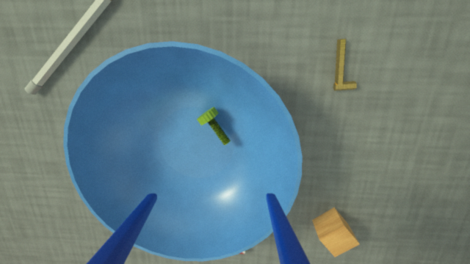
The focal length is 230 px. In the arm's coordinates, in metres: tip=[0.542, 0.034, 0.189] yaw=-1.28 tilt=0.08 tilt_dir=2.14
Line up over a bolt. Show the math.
Bolt: pixel (214, 124)
Where the gripper would land: (232, 122)
Offset right in the picture ≈ -0.016 m
Offset up in the picture ≈ 0.002 m
Picture right, in the arm's axes = (cos(yaw), sin(yaw)) = (cos(-1.28), sin(-1.28)) = (0.287, -0.958)
Picture up, in the arm's axes = (-sin(yaw), cos(yaw)) = (0.958, 0.287)
Move = offset right · picture right + offset up · picture up = -0.016 · (0.287, -0.958) + 0.002 · (0.958, 0.287) = (-0.003, 0.016) m
New position = tip + move = (0.542, 0.034) + (-0.003, 0.016) = (0.539, 0.050) m
Distance to move = √((-0.003)² + 0.016²) = 0.016 m
Lined up before the move (within 0.02 m)? 0.016 < 0.02, so yes
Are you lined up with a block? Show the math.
Block: pixel (335, 232)
Where the gripper would land: (232, 122)
Offset right in the picture ≈ 0.099 m
Offset up in the picture ≈ -0.101 m
Picture right, in the arm's axes = (cos(yaw), sin(yaw)) = (cos(-1.28), sin(-1.28)) = (0.287, -0.958)
Picture up, in the arm's axes = (-sin(yaw), cos(yaw)) = (0.958, 0.287)
Move = offset right · picture right + offset up · picture up = 0.099 · (0.287, -0.958) + (-0.101) · (0.958, 0.287) = (-0.068, -0.124) m
New position = tip + move = (0.542, 0.034) + (-0.068, -0.124) = (0.474, -0.090) m
Distance to move = √((-0.068)² + (-0.124)²) = 0.141 m
Lined up (within 0.02 m)? 0.141 ≥ 0.02, so no
